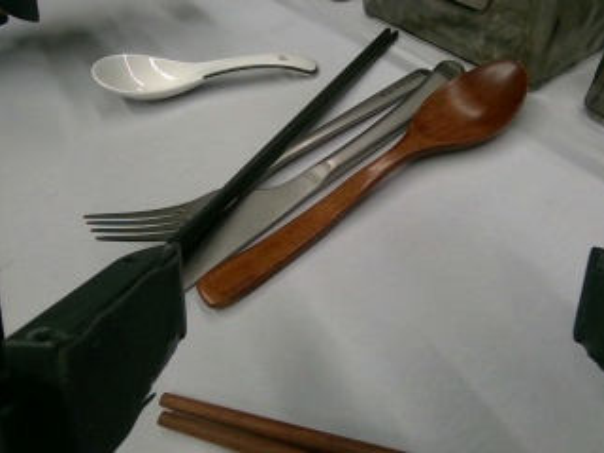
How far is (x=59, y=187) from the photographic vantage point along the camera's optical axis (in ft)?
0.746

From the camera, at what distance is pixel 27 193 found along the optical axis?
0.229 m

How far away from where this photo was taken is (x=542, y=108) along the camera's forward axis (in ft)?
0.651

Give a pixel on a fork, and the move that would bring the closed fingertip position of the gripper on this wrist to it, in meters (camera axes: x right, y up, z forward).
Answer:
(140, 221), offset (-0.093, 0.009, 0.085)

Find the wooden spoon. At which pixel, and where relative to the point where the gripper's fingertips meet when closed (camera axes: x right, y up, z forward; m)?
[382, 161], offset (0.017, 0.035, 0.067)

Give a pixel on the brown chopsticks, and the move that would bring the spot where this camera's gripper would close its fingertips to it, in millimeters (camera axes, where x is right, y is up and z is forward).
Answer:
(250, 429), offset (-34, -56, 16)

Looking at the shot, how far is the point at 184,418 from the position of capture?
0.439ft

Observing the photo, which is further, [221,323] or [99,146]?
[99,146]

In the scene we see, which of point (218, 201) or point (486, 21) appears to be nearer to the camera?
point (218, 201)

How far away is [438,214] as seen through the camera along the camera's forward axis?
167 millimetres

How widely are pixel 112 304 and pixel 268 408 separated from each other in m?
0.082

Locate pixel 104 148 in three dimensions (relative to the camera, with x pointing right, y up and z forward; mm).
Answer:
(-112, 45, 244)

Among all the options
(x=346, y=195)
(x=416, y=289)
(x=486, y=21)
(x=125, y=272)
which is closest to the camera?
(x=125, y=272)

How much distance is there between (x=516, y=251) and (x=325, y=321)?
0.076 meters

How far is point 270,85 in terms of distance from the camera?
0.255 m

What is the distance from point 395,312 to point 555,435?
5.9 centimetres

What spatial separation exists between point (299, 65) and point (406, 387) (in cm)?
19.7

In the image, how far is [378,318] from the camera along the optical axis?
14.3cm

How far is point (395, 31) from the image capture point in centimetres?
26.3

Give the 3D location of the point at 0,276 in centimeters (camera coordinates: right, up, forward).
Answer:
(-13.2, -2.2, 19.2)
